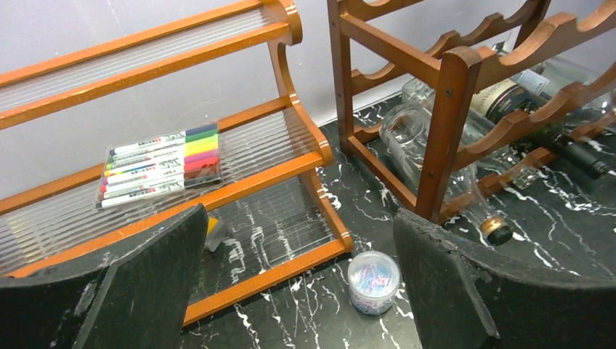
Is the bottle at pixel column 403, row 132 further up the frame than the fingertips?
yes

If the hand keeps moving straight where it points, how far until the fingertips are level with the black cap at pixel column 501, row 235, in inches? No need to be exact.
~4 in

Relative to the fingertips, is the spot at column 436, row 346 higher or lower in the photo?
lower

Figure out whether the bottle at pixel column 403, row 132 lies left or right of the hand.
right

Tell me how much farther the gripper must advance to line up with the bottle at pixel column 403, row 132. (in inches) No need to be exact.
~13 in

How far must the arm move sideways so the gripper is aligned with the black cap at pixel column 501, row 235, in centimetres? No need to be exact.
24 cm right

